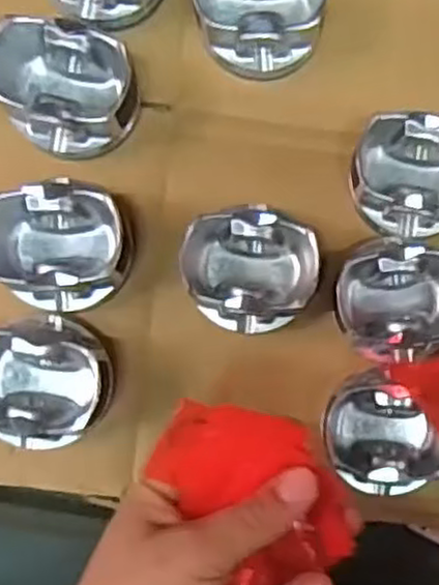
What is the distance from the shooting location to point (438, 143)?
39.6 cm

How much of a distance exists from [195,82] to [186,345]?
5.96 inches

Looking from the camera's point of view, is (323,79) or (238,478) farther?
(323,79)

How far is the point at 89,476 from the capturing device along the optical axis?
16.26 inches

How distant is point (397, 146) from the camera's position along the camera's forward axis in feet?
1.345

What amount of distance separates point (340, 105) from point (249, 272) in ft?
0.381

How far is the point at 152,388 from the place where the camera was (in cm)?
42.2

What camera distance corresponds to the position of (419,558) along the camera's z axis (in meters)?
0.421

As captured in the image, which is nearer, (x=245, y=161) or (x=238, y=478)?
(x=238, y=478)

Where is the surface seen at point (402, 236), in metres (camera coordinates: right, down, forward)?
(0.102, -0.031, 0.403)

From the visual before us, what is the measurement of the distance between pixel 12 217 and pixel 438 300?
0.235 m

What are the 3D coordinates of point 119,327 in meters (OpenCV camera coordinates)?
(-0.055, 0.021, 0.423)

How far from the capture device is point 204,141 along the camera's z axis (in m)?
0.439

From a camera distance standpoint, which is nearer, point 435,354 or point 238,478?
point 238,478

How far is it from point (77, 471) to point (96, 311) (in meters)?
0.090

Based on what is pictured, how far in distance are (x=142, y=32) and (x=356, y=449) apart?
26.4cm

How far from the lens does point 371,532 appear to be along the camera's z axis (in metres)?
0.438

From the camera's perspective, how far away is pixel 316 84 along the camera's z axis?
44.2 centimetres

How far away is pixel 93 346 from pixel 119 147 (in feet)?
0.375

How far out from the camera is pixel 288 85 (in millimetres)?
442

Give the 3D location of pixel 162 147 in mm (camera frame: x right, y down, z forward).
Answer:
(-31, -81, 436)
